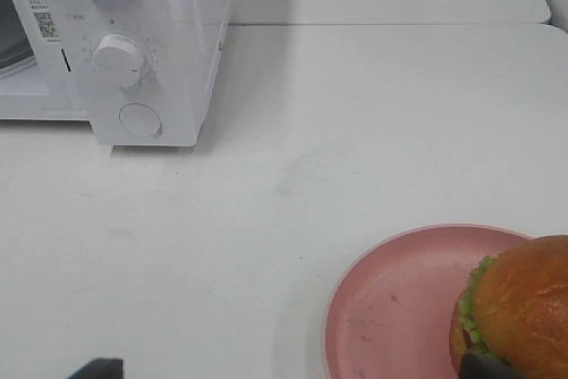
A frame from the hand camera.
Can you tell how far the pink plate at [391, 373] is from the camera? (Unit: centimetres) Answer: I'd estimate 37.8 centimetres.
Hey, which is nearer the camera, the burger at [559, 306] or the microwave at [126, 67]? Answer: That would be the burger.
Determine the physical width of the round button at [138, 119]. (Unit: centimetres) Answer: 3.5 centimetres wide.
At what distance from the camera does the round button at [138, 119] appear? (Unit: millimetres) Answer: That's 502 millimetres.
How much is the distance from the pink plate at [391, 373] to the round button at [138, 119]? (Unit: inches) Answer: My estimate is 12.1 inches.
